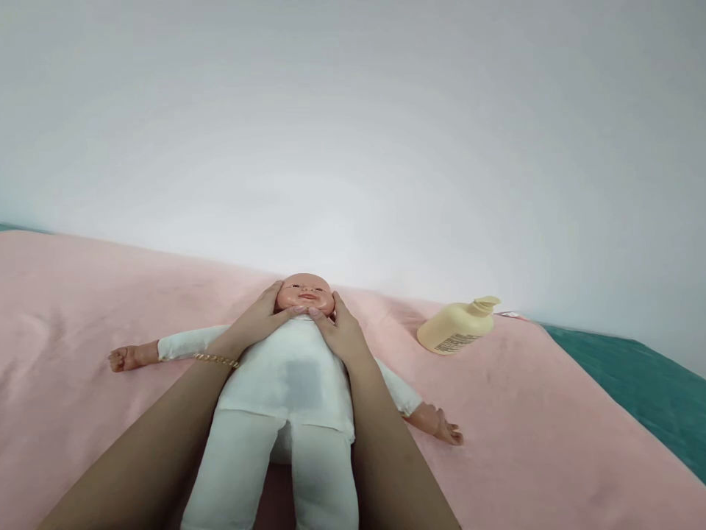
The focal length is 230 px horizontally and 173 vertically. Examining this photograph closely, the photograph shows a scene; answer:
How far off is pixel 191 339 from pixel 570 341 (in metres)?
0.852

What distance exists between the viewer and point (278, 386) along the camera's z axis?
25.3 cm

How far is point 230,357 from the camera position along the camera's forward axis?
0.256 metres

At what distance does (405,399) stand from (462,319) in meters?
0.182

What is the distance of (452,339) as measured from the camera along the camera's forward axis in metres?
0.441

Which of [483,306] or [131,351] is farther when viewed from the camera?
[483,306]

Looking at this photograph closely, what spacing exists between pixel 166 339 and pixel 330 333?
0.230m

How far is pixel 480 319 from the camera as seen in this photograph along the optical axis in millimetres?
422

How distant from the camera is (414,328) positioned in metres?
0.520

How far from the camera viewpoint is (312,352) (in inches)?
12.13

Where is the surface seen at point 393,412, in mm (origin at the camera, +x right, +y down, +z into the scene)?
(43, 224, 286)

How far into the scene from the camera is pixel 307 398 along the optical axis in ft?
0.847

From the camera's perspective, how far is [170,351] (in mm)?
265

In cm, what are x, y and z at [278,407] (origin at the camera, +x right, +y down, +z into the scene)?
(-8.0, 20.0, 23.6)

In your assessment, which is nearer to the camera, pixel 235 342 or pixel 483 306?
pixel 235 342

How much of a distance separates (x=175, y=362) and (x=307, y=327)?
0.199 m

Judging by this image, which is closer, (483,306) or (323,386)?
(323,386)

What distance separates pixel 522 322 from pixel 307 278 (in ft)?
2.012

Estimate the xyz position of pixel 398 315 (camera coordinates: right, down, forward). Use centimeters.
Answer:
(9.0, 14.5, 54.2)

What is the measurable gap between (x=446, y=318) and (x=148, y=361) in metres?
0.456

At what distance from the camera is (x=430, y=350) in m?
0.480
